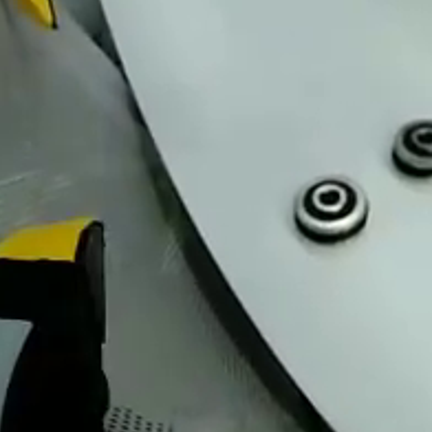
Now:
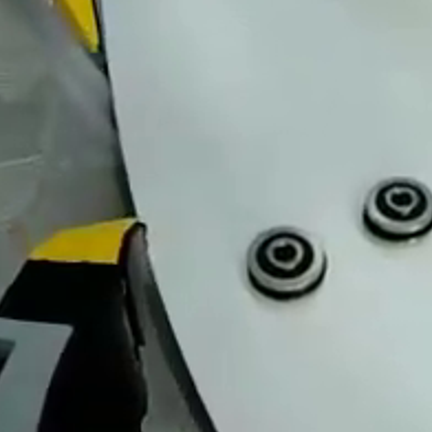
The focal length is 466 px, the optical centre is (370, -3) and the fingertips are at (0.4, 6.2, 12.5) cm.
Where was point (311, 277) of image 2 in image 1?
[355, 218]
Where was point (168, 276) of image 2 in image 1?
[217, 237]
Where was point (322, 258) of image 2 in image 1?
[364, 200]
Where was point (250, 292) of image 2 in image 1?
[298, 239]
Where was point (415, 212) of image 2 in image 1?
out of view
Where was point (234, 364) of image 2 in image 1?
[296, 310]
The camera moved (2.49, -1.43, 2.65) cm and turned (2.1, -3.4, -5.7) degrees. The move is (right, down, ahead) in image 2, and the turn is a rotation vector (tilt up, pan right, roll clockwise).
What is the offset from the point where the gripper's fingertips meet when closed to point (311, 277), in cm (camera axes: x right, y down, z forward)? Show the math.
In image 1: (355, 218)
Lens distortion: too large to triangulate
Estimated depth: about 21.1 cm
Right of the camera: about -3.1 cm
Down from the camera: about 14.6 cm
Offset = (right, down, depth) - fingertips = (-3.1, 14.6, 21.1) - (0.4, 6.2, 12.5) = (-3.5, 8.4, 8.6) cm
Between the fingers? no
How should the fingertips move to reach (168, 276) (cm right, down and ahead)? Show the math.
In image 1: (217, 237)
Lens distortion: too large to triangulate
Estimated depth: about 21.2 cm
Right of the camera: about -11.5 cm
Down from the camera: about 15.8 cm
Offset = (right, down, depth) - fingertips = (-11.5, 15.8, 21.2) - (0.4, 6.2, 12.5) = (-11.9, 9.6, 8.7) cm
Between the fingers? no
